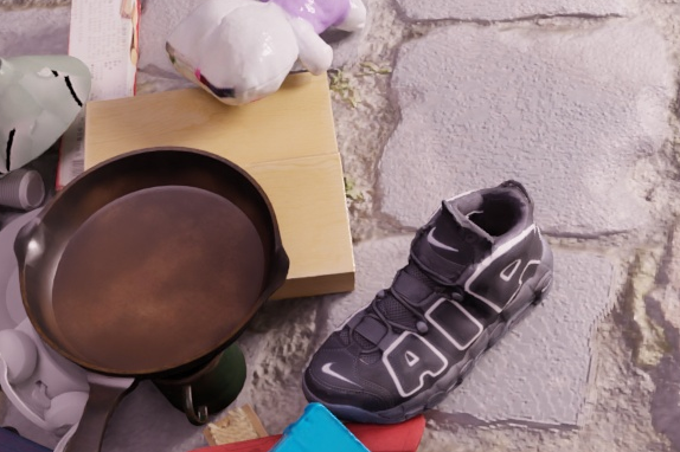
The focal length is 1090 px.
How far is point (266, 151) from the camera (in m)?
1.003
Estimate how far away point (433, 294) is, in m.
0.823
